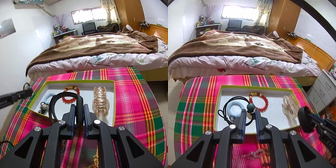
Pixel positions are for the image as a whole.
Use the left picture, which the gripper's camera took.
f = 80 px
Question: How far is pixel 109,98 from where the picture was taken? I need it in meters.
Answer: The depth of pixel 109,98 is 0.234 meters.

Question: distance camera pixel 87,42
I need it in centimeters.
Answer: Pixel 87,42 sits 98.0 centimeters from the camera.

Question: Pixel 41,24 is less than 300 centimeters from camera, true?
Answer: yep

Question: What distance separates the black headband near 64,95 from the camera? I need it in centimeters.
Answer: The depth of the black headband near 64,95 is 13.3 centimeters.

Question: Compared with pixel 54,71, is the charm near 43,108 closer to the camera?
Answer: yep

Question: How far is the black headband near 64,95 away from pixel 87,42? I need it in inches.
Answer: Taking depth into account, the black headband near 64,95 and pixel 87,42 are 40.5 inches apart.

